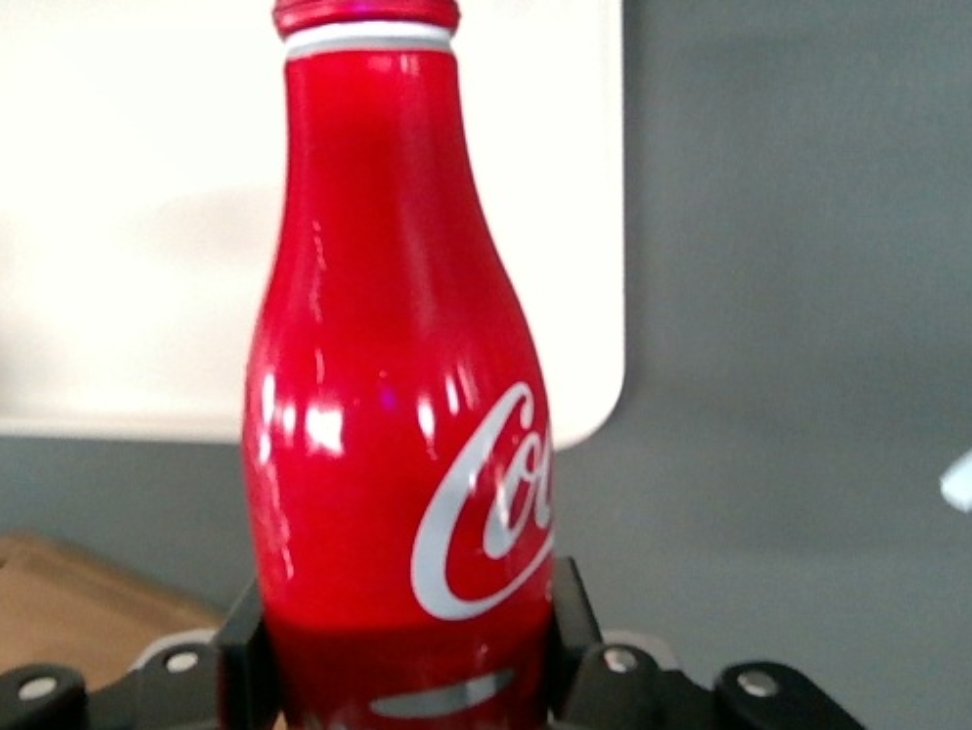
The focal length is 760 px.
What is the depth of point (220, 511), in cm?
36.3
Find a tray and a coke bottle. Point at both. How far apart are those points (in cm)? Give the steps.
Tray: pixel (55, 47), depth ≈ 29.4 cm
Coke bottle: pixel (396, 431), depth ≈ 9.9 cm
Offset in the image plane ≈ 19.6 cm
Depth offset = 29.4 - 9.9 = 19.5 cm
Total distance = √(offset in the image plane² + depth offset²) = √(19.6² + 19.5²) = 27.6 cm
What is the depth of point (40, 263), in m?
0.329
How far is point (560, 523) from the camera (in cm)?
33.3
